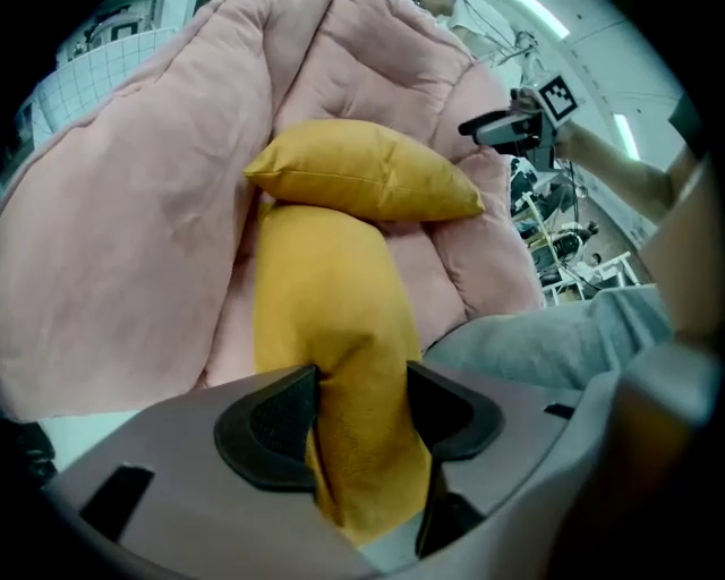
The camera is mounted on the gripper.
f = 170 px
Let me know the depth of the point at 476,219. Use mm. Close to 288 mm.
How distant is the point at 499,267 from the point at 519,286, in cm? My estimate is 4.7 cm.
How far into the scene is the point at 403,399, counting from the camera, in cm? About 8.3 cm.
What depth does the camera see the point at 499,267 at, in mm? It's 250 mm away.
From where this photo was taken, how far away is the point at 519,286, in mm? Close to 222 mm.
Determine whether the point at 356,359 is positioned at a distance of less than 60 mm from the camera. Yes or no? no
